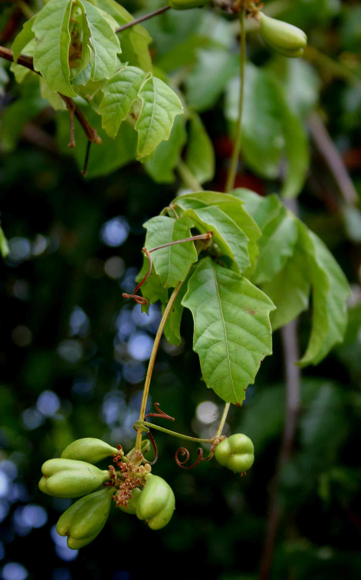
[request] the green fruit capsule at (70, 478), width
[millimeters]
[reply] 13
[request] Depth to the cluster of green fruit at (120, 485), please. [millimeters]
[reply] 288
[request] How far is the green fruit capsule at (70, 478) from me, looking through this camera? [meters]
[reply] 0.282
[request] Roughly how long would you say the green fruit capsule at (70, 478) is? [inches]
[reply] 1.0
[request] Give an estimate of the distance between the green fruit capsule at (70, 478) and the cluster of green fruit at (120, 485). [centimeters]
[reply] 1.9
